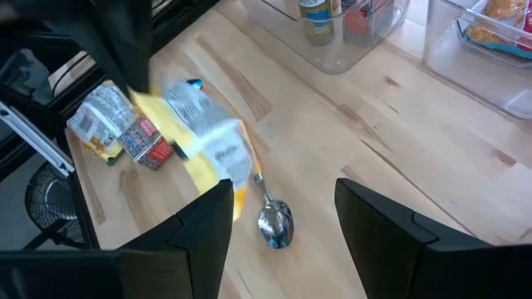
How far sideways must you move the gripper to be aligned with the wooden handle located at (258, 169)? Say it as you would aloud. Left: two centimetres
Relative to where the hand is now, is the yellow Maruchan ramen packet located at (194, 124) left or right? Left
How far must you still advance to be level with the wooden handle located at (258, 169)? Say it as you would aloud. Twenty-two centimetres
